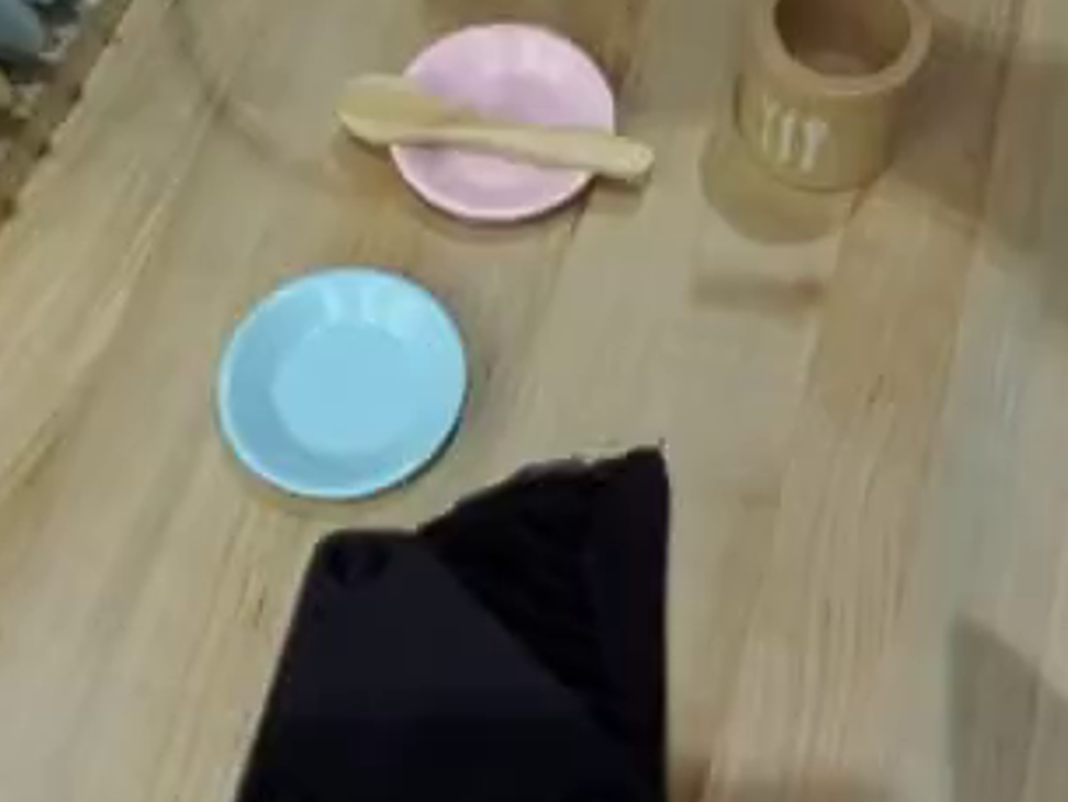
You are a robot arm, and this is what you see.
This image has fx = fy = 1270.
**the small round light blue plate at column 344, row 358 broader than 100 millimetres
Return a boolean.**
false

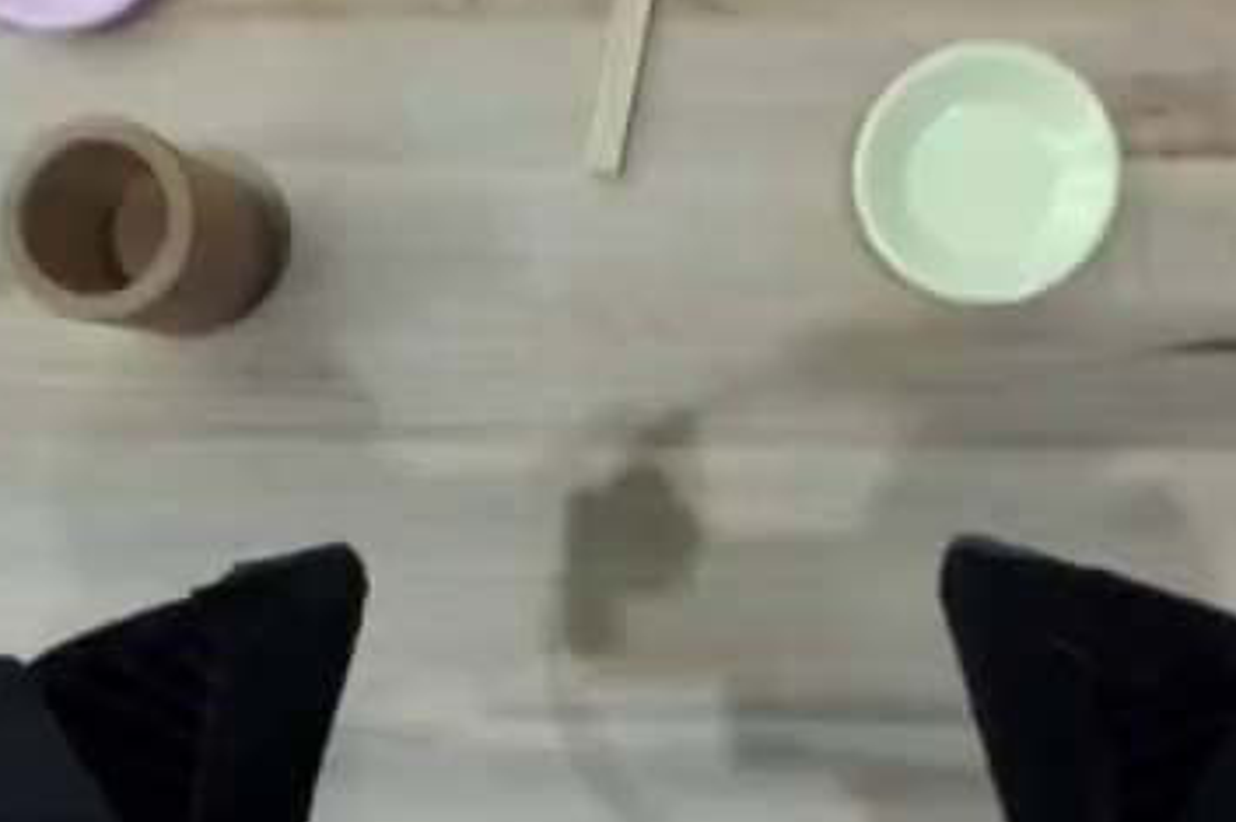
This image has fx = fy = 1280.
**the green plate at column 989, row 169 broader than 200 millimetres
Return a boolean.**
false

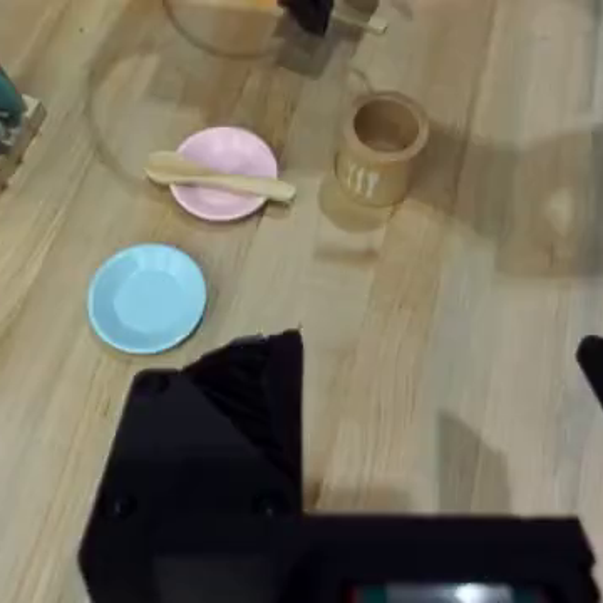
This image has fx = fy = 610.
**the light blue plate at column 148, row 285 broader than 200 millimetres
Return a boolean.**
false

